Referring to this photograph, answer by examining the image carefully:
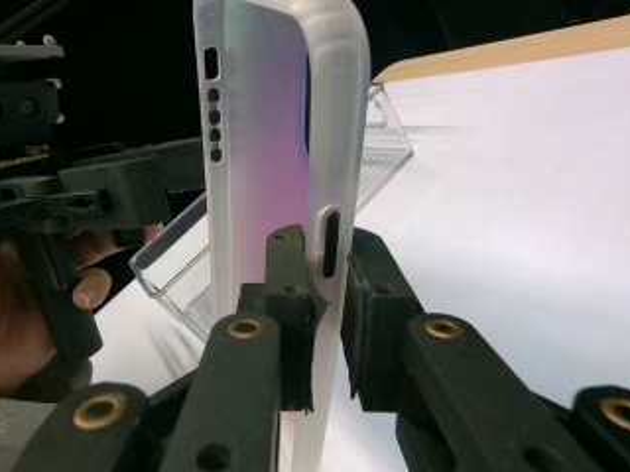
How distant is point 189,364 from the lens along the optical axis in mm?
338

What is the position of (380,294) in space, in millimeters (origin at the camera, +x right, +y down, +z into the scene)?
(11, 10, 76)

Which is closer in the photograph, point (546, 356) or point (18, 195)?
point (18, 195)

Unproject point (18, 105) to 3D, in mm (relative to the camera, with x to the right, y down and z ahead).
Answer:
(-152, -67, 208)

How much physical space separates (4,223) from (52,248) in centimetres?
3.2

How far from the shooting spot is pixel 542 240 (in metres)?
0.253

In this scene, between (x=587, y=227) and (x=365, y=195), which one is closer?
(x=587, y=227)

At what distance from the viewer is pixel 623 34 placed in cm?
39.6

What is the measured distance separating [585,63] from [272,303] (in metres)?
0.395

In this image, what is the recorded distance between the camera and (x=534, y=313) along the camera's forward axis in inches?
8.77

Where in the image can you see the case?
(262,148)

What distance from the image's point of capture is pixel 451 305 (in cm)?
25.2

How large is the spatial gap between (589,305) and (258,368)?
0.206 m

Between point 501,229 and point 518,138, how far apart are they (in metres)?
0.097

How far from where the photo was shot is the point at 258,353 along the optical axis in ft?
0.205

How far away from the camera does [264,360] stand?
61 millimetres

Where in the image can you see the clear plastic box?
(380,148)

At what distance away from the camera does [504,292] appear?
9.47 inches

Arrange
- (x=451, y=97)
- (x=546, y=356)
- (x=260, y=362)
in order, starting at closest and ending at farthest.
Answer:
(x=260, y=362), (x=546, y=356), (x=451, y=97)
